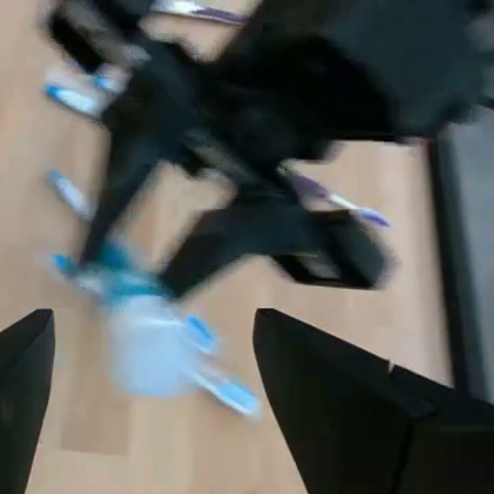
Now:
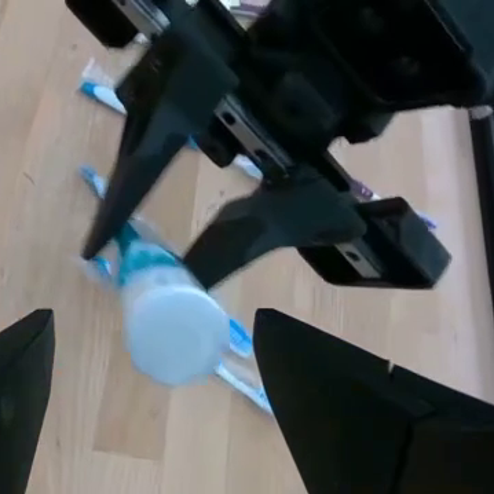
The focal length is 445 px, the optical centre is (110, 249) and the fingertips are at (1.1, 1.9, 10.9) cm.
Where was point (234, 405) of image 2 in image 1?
[199, 400]
